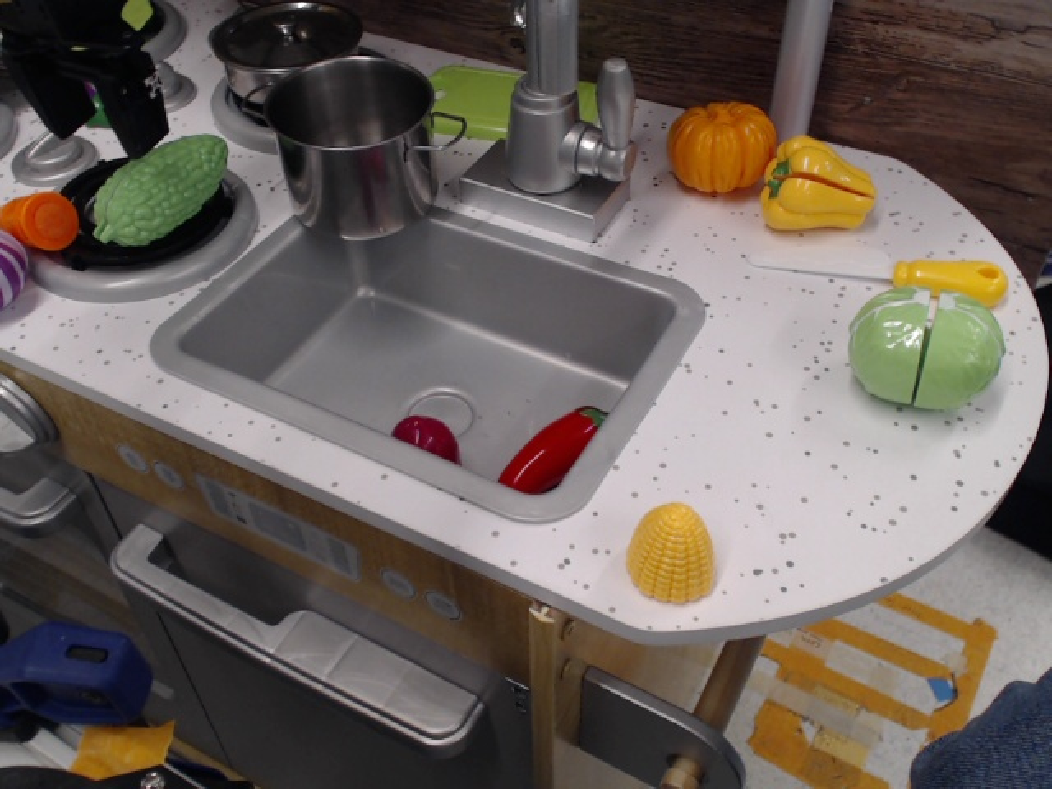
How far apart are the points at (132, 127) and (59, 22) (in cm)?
5.6
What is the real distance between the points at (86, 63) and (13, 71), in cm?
4.7
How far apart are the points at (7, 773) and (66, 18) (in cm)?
36.0
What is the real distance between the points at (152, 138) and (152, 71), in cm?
4.5
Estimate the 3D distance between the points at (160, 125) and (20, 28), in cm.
7.6
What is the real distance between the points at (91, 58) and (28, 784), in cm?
37.2
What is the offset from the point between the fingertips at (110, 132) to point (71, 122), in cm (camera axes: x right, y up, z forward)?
-2.4, 0.7, 0.7
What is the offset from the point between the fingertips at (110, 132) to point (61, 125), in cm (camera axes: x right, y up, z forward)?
-2.7, 0.4, 0.2
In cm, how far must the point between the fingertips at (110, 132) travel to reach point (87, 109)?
2.8
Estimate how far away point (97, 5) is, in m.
0.49
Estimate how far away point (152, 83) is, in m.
0.49
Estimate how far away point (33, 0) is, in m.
0.47
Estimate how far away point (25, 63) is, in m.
0.51
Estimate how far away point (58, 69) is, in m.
0.51
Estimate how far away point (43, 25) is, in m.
0.48
